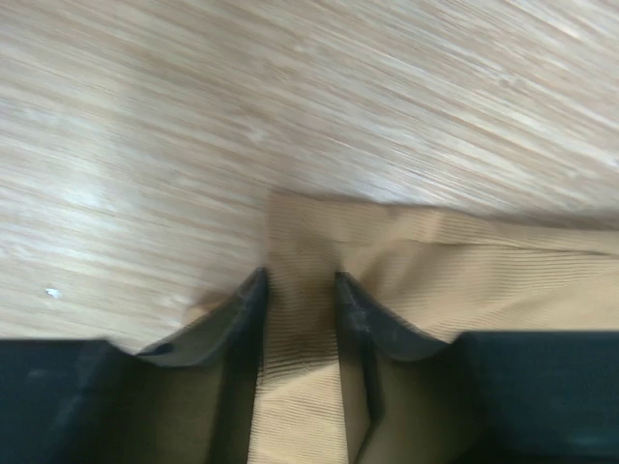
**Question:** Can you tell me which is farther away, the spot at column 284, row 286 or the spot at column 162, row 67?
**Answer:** the spot at column 284, row 286

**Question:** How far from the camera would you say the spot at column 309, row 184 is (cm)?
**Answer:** around 14.4 cm

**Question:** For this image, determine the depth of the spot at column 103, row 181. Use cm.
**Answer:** around 13.2 cm

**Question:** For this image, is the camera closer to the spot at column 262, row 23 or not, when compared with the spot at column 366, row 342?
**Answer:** no

